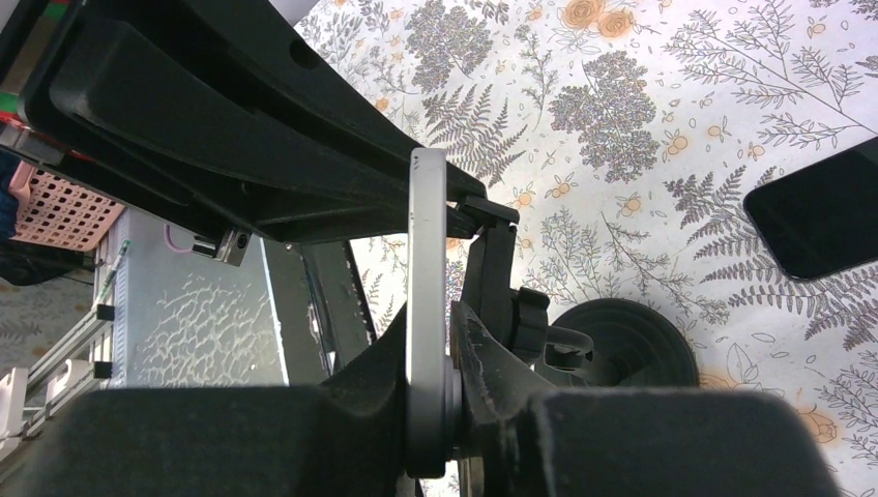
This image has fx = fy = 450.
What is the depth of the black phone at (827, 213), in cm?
29.2
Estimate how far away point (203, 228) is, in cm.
16.1
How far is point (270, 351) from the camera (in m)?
0.530
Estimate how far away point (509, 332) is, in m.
0.189
